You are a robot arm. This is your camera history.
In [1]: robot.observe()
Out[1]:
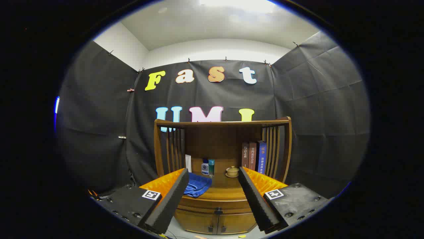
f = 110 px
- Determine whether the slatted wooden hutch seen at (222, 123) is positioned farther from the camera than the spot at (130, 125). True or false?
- false
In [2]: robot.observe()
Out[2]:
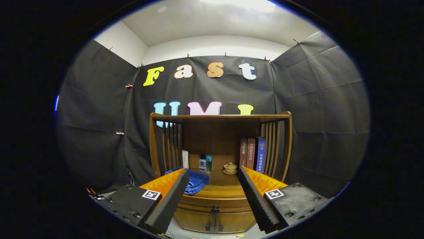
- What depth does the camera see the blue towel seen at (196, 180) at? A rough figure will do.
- about 454 millimeters
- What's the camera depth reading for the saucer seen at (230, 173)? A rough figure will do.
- about 626 millimeters
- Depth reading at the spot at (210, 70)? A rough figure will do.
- about 1385 millimeters
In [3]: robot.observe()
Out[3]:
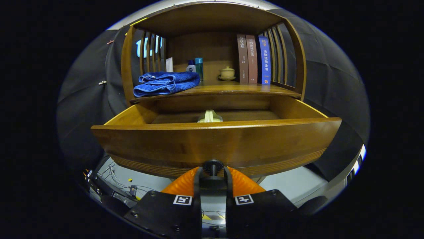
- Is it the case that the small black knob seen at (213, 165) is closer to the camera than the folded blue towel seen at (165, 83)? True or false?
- true
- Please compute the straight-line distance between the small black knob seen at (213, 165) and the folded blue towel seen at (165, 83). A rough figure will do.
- about 250 millimeters
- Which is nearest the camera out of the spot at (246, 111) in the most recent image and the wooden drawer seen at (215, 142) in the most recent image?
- the wooden drawer seen at (215, 142) in the most recent image
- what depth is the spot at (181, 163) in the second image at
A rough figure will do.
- about 699 millimeters
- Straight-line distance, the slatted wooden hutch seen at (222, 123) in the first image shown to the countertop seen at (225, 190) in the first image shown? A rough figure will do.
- about 400 millimeters
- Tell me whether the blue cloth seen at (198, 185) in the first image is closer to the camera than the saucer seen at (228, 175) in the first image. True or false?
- true
